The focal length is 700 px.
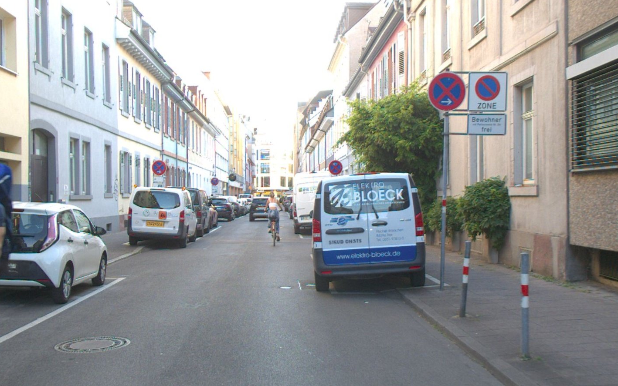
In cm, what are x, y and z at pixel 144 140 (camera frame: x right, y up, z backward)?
(-839, 257, -3580)

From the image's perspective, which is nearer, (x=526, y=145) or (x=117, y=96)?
(x=526, y=145)

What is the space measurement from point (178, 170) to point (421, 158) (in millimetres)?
30511

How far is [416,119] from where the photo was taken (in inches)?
780

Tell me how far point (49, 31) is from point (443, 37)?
38.4 ft

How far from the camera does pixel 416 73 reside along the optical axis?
79.4ft

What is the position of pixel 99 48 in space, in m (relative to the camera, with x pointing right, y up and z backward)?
(-8.06, 5.29, -26.96)

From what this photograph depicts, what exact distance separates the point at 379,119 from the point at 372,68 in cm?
1602

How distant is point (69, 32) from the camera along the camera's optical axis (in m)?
23.5

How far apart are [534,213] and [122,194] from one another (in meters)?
21.4

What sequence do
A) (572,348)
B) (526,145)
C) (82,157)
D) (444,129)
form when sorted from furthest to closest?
(82,157) → (444,129) → (526,145) → (572,348)

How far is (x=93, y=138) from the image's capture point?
25.8m

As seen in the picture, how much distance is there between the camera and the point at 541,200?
41.9ft

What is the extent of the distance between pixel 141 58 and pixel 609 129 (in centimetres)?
2775

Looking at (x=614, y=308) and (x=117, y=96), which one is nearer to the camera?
(x=614, y=308)

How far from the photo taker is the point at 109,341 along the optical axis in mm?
7549

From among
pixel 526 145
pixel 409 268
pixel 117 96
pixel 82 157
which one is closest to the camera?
pixel 409 268

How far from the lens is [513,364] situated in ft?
20.8

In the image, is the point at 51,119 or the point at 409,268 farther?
the point at 51,119

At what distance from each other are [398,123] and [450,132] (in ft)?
4.84

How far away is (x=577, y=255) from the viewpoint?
1111 cm

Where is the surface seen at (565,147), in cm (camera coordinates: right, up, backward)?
(424, 72, -1170)

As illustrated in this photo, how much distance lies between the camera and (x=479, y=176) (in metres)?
17.2
